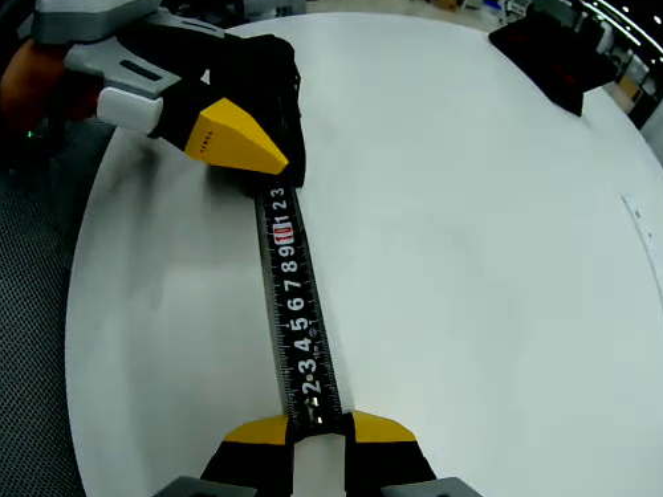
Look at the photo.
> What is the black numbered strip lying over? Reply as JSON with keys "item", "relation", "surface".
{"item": "black numbered strip", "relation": "on", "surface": "white table"}
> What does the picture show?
A gripper with yellow and black fingers is at the end of a black tape measure pulled out over a white table, while another yellow-tipped gripper is at its case.
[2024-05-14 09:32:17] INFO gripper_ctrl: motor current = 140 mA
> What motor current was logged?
The logged motor current was 140 mA.
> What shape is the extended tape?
A long, straight, narrow strip.
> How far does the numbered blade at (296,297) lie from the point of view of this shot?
Depth: 120 millimeters.
